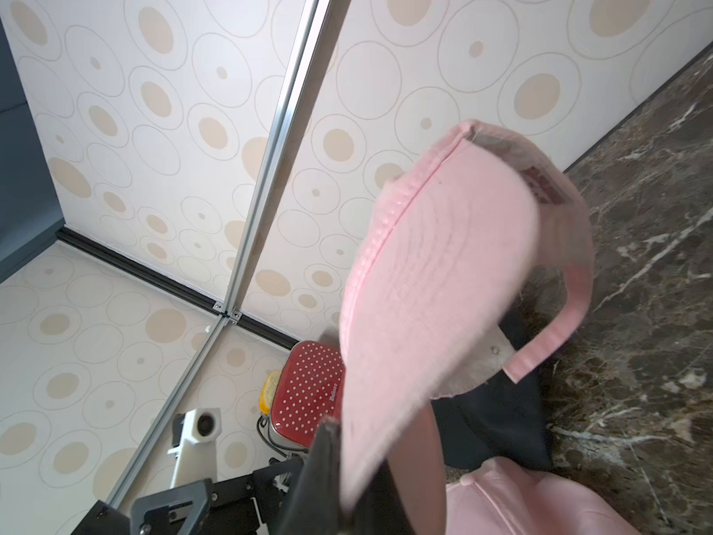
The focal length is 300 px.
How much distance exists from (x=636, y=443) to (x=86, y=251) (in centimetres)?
119.9

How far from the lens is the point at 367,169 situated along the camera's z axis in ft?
1.88

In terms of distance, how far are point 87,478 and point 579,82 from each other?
114.6 cm

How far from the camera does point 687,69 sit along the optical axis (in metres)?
0.36

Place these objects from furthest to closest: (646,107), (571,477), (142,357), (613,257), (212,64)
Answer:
1. (142,357)
2. (212,64)
3. (646,107)
4. (613,257)
5. (571,477)

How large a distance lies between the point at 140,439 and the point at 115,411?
9.1cm

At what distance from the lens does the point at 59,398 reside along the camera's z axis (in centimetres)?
68.3

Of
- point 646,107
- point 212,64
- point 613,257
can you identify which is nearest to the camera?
point 613,257

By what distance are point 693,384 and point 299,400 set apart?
0.69m

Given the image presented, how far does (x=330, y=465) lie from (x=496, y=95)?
20.63 inches

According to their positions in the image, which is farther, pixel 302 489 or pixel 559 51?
pixel 559 51

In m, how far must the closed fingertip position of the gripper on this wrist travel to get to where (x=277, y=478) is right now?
0.28

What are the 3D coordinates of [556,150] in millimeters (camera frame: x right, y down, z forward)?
(316, -172, 484)

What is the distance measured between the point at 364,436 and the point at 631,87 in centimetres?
56.5

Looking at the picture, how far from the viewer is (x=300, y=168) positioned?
596 mm

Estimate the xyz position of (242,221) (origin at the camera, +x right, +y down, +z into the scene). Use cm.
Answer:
(-27.5, -10.4, 71.1)

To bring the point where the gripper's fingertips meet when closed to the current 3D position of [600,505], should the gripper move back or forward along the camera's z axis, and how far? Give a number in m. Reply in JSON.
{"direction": "forward", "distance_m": 0.135}

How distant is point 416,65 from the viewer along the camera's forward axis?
0.45 m

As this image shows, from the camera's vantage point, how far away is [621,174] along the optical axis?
374 millimetres

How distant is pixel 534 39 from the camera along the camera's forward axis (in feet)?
1.33

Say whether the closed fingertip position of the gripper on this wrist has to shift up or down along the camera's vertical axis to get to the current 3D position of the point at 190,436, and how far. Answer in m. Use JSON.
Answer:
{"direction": "down", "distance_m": 0.114}

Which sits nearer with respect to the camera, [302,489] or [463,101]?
[302,489]

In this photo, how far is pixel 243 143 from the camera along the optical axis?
0.57 meters

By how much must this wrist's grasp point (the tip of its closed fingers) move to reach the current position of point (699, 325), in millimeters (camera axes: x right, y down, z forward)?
(276, -7, 152)

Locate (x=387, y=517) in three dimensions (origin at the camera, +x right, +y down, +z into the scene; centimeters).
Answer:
(0.6, 4.6, 5.9)

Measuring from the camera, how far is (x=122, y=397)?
740 millimetres
